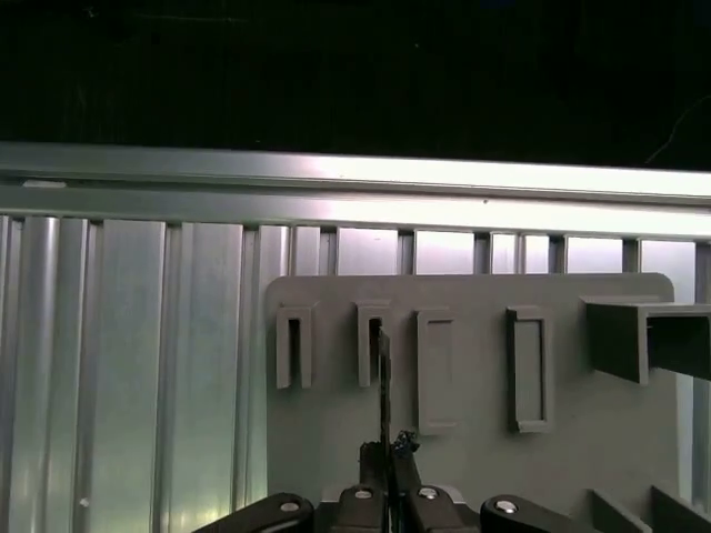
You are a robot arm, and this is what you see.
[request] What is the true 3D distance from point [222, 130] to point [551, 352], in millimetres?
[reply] I get 843mm.
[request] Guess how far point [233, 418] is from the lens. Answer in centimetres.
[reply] Depth: 21.8cm.
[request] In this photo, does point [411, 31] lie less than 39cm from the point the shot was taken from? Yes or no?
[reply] no
